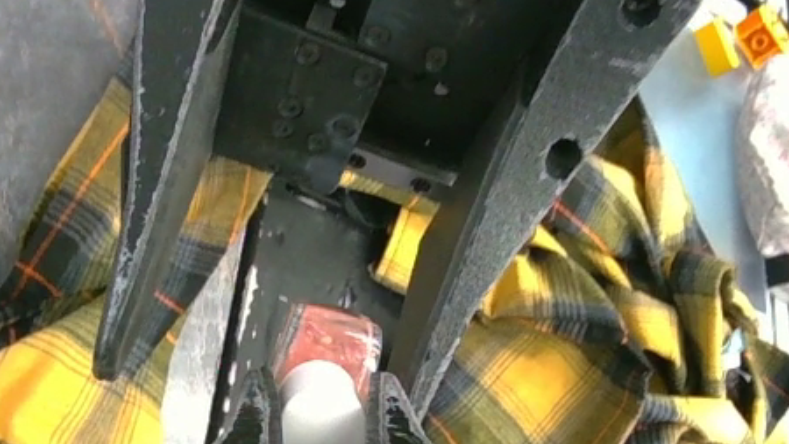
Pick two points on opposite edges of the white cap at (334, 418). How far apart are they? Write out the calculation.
Real size ≈ 1.3 cm
Edges: (282, 420), (363, 417)
Size in the image = √((363 - 282)² + (420 - 417)²) = 81 px
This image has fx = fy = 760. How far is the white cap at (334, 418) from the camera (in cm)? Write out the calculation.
Distance from the camera = focal length · real size / size in the image = 760 · 1.3 / 81 = 12.2 cm
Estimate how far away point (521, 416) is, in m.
0.418
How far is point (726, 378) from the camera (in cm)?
52.8
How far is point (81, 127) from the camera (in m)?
0.386
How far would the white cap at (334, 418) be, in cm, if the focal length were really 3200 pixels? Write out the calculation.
Distance from the camera = focal length · real size / size in the image = 3200 · 1.3 / 81 = 51.4 cm
